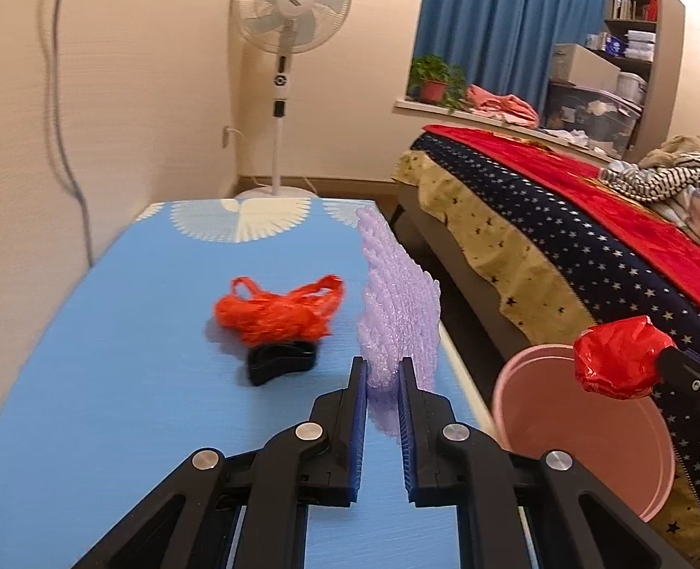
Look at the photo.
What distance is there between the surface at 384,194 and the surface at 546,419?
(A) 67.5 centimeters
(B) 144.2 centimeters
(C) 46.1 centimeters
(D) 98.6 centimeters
B

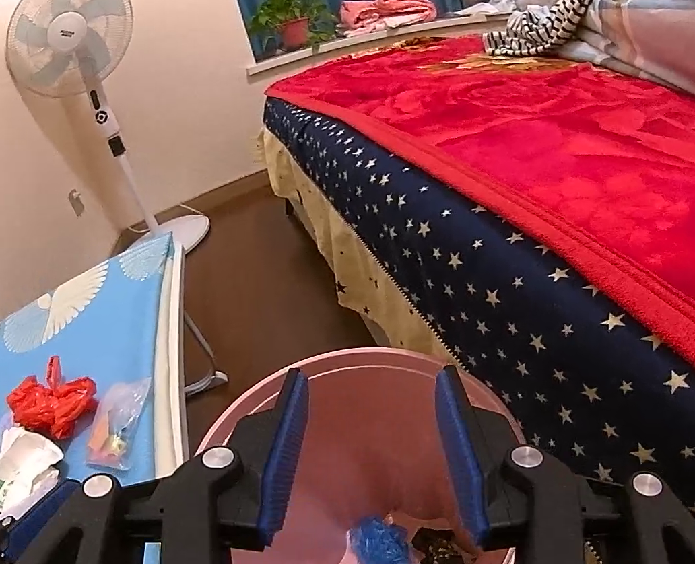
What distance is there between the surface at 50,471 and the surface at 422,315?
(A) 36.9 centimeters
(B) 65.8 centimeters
A

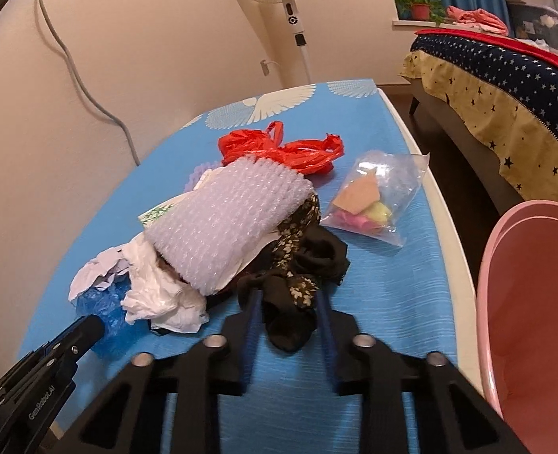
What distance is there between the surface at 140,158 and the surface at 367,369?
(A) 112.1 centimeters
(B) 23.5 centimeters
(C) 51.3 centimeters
C

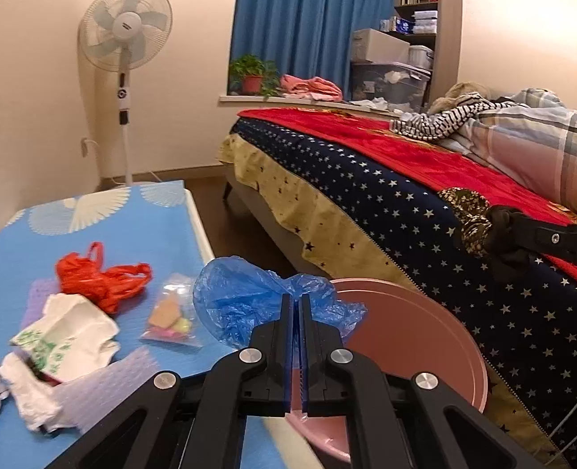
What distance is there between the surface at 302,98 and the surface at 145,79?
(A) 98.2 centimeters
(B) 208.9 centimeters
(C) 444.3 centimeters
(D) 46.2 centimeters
A

